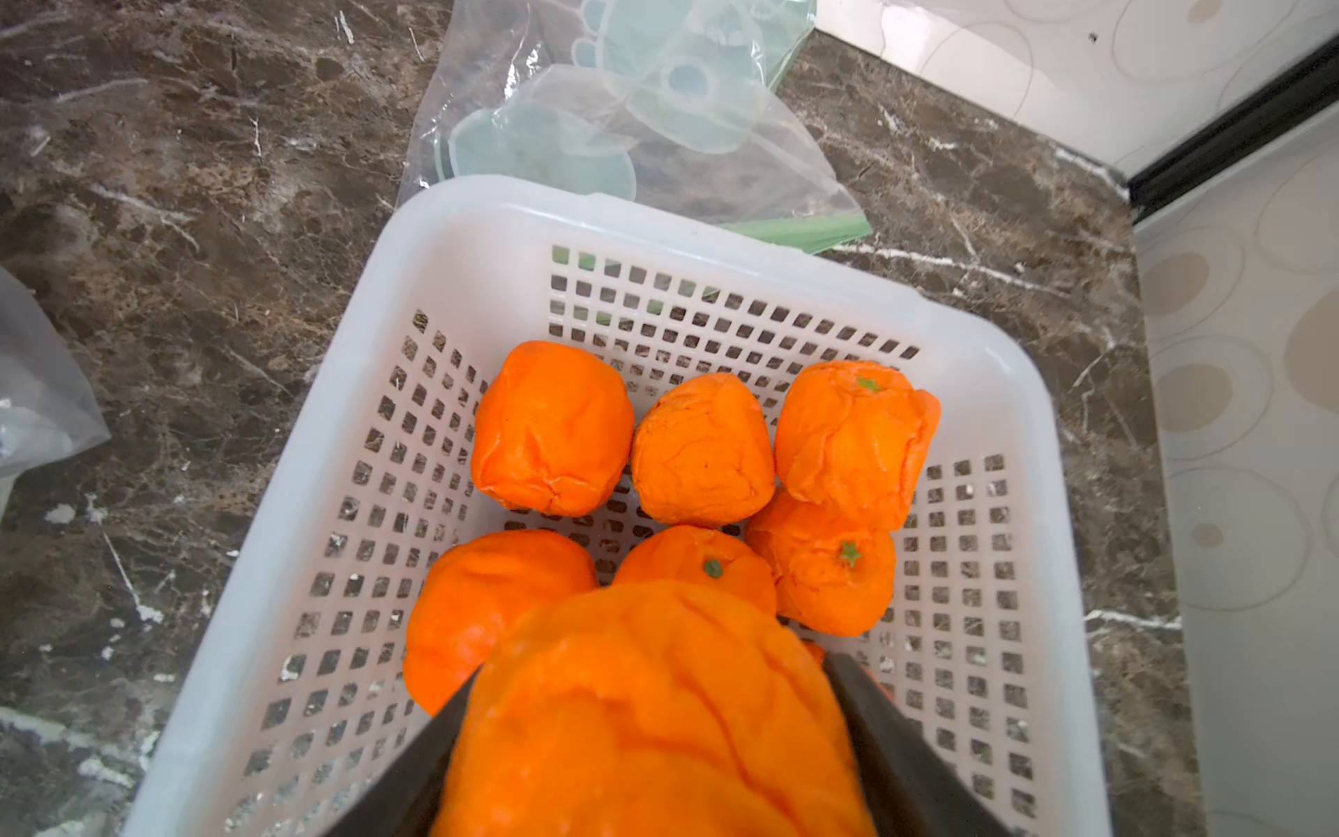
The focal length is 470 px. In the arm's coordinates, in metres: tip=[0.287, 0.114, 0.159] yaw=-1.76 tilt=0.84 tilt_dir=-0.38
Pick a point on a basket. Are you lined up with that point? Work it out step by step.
Basket: pixel (463, 217)
Spot straight below the gripper: (608, 635)
Error right in the image ~ -0.069 m
Error up in the image ~ 0.135 m
Image right, in the arm's axes = (cos(yaw), sin(yaw)) = (cos(-1.76), sin(-1.76)) = (-0.188, -0.982)
Image up, in the arm's axes = (-sin(yaw), cos(yaw)) = (0.982, -0.188)
Move = error right * image right + error up * image up = -0.069 * (-0.188, -0.982) + 0.135 * (0.982, -0.188) = (0.146, 0.042) m
Goal = tip + move = (0.287, 0.114) + (0.146, 0.042) = (0.433, 0.156) m
Length of the move = sqrt(0.146**2 + 0.042**2) = 0.152 m
Lined up (within 0.02 m)? 0.152 >= 0.02, so no
